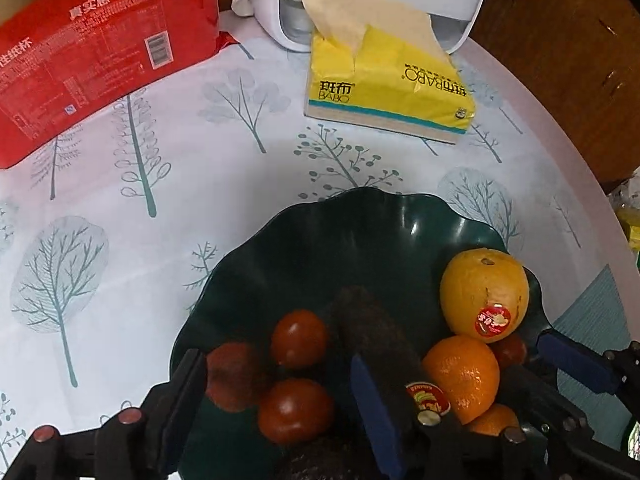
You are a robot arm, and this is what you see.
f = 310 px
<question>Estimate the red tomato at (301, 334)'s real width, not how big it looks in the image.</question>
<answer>0.026 m.</answer>
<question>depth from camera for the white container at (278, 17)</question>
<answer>0.210 m.</answer>
